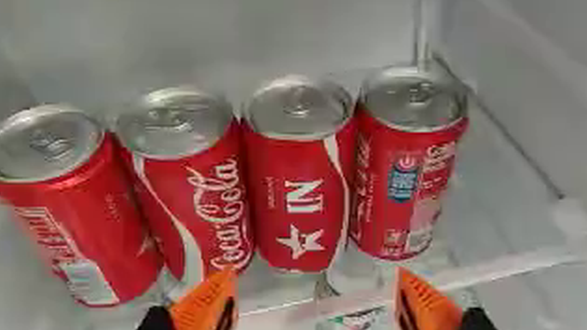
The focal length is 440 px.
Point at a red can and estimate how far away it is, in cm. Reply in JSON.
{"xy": [51, 163], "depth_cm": 19.0}
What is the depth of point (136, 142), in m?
0.197
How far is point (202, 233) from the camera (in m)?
0.227
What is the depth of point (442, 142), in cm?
21.2
